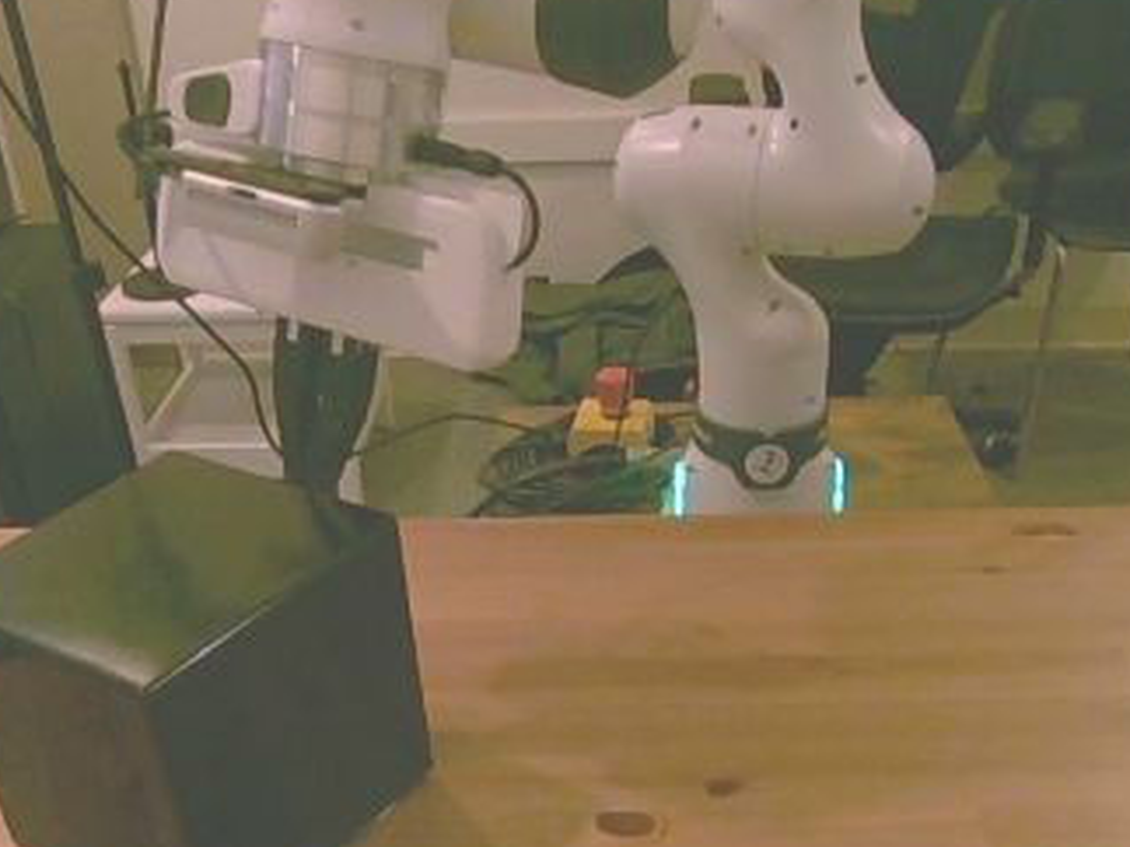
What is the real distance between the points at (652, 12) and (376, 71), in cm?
13.1
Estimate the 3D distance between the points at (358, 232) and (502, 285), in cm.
7.6
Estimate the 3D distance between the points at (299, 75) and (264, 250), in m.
0.09
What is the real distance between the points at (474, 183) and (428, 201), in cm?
2.2
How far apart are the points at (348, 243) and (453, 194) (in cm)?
6.3
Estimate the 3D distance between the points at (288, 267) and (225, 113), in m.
0.07
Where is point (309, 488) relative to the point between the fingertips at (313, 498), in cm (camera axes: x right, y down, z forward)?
0.1, -0.4, -1.5
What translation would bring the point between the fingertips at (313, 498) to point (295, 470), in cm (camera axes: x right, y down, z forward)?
-0.6, -1.3, -1.4
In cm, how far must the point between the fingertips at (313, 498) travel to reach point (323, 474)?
2.3
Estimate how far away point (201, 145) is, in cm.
65.5
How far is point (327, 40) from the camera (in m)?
0.59
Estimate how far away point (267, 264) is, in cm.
66.6
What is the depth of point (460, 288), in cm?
61.7
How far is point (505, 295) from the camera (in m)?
0.62
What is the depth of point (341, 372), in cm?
67.0
